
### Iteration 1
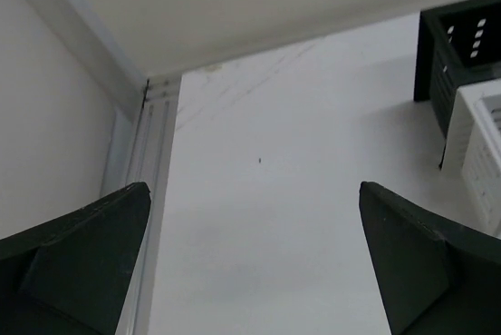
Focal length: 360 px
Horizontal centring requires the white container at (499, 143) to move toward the left.

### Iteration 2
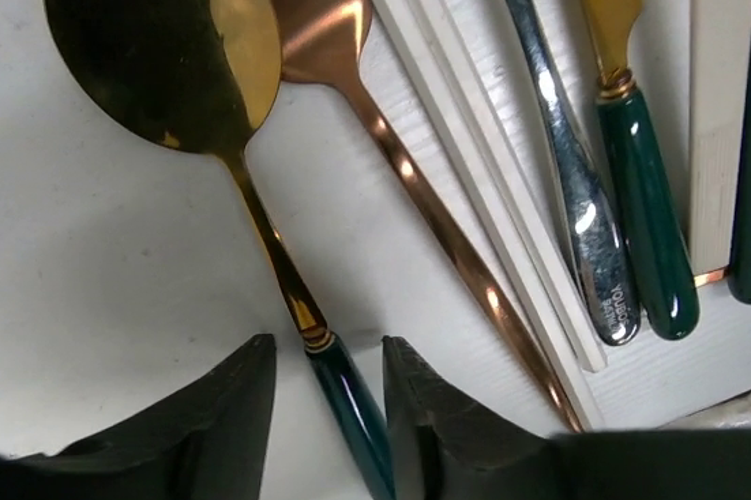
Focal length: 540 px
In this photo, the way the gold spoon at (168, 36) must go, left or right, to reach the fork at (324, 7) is right.
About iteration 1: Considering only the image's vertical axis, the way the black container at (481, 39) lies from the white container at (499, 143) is up.
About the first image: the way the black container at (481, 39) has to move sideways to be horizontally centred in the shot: left.
